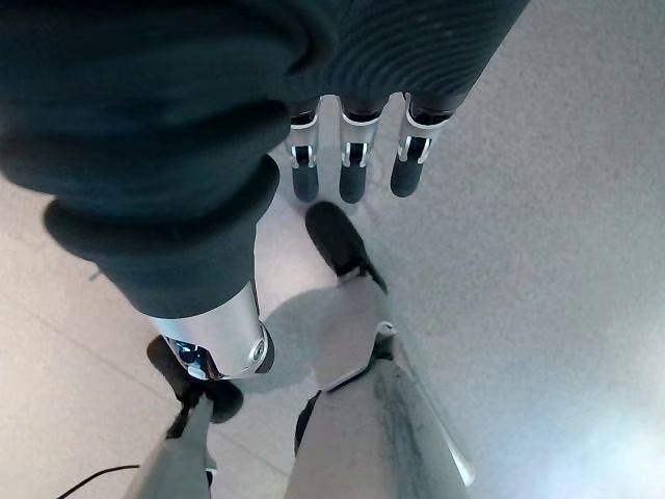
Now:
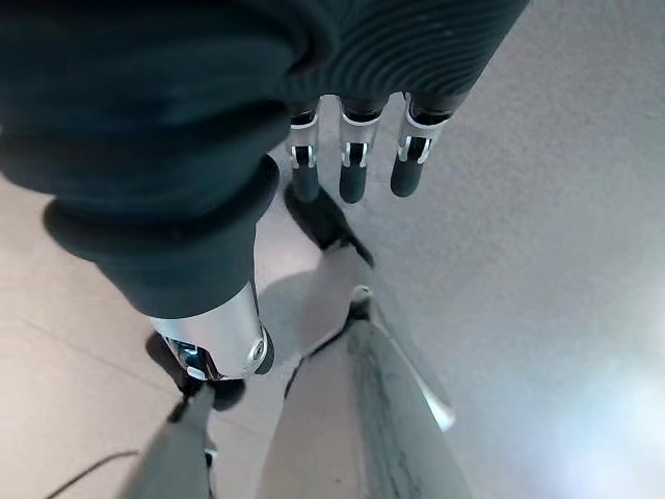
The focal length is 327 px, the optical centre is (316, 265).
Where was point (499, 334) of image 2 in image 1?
[509, 378]
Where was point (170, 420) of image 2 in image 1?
[171, 435]
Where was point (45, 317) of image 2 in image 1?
[48, 308]
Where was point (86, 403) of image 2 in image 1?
[78, 401]
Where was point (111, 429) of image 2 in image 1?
[100, 430]
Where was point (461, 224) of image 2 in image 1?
[483, 262]
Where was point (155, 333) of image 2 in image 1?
[155, 335]
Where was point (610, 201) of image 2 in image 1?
[635, 257]
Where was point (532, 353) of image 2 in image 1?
[540, 402]
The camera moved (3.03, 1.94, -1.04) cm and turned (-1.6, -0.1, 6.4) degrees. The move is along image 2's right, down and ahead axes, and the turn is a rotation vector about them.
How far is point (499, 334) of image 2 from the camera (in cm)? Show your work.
Same point in image 1: (509, 378)
Lens distortion: small
Without the rotation = (509, 378) rotated by (1.6, 0.1, -6.4) degrees = (519, 346)
Disparity in x = 519 - 499 = 20 px
Pixels from centre = 519 - 316 = 203 px
Depth = (focal length * move right - pixels from centre * move ahead) / disparity = (327 * 3.03 - 203 * (-1.04)) / 20 = (990.81 - (-211.12)) / 20 = 1201.93 / 20 = 60.1 cm
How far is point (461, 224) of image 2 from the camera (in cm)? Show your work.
Same point in image 1: (483, 262)
Lens distortion: small
Without the rotation = (483, 262) rotated by (1.6, 0.1, -6.4) degrees = (482, 234)
Disparity in x = 482 - 461 = 21 px
Pixels from centre = 482 - 316 = 166 px
Depth = (focal length * move right - pixels from centre * move ahead) / disparity = (327 * 3.03 - 166 * (-1.04)) / 21 = (990.81 - (-172.64)) / 21 = 1163.45 / 21 = 55.4 cm
